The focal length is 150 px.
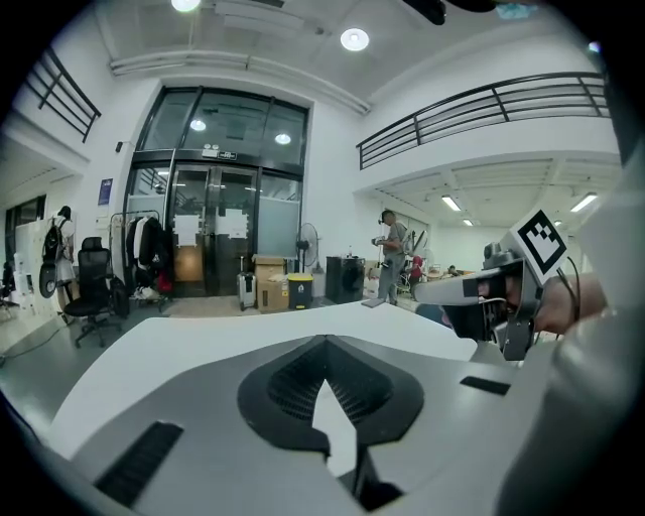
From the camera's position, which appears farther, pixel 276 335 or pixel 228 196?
pixel 228 196

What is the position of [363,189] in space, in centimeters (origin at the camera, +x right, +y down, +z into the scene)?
(98.2, -166.2, 331.1)

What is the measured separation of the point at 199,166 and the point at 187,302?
2.464 metres

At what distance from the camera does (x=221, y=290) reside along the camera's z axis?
102.68 inches

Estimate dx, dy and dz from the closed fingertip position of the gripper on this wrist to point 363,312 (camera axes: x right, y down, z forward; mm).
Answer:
(193, 197, 586)

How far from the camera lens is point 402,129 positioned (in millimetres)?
2278

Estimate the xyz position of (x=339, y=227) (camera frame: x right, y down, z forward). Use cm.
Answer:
(39.5, -74.8, 332.6)

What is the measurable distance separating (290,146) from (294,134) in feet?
1.279

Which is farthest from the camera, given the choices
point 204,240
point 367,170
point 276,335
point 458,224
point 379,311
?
point 458,224

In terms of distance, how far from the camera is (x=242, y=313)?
2.058 meters

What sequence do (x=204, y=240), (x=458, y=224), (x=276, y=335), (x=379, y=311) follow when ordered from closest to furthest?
(x=276, y=335), (x=379, y=311), (x=204, y=240), (x=458, y=224)

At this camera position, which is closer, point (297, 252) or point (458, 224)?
point (297, 252)

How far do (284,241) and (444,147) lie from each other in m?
3.330

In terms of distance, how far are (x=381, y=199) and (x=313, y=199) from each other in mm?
2108

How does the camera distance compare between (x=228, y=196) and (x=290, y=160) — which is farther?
(x=290, y=160)

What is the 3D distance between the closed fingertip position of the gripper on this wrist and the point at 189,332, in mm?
590

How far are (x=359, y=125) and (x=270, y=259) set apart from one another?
4.304m

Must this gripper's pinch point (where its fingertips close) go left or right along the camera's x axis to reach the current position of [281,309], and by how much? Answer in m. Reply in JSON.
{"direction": "left", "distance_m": 0.634}

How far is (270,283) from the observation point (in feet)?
7.237

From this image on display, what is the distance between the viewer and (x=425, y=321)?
22.83 inches

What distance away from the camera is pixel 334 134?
3.038m

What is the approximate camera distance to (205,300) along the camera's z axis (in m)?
2.304

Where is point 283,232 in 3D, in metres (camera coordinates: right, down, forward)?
(-0.790, -0.600, 3.116)

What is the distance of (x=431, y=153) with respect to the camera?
1.803 metres

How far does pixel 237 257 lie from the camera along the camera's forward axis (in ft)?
8.833

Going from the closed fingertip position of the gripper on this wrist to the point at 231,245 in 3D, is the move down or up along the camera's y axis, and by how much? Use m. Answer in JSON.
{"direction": "up", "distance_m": 0.344}

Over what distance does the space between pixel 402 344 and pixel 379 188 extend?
405.6 cm
